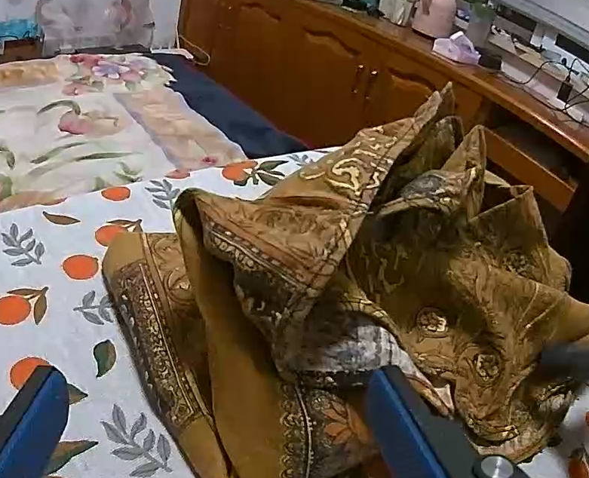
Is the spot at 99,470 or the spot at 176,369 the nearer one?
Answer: I'd say the spot at 99,470.
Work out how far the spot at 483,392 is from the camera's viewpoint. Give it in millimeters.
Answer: The camera is 218mm from the spot at 483,392.
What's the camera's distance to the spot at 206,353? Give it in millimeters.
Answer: Maybe 195mm.
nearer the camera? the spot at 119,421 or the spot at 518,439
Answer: The spot at 119,421, I think.
